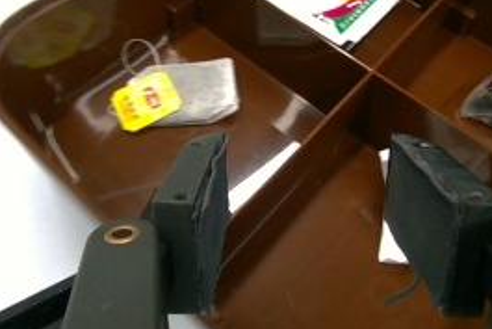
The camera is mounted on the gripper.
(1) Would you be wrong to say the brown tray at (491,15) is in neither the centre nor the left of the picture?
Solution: no
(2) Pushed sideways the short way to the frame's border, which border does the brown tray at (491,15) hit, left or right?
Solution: right
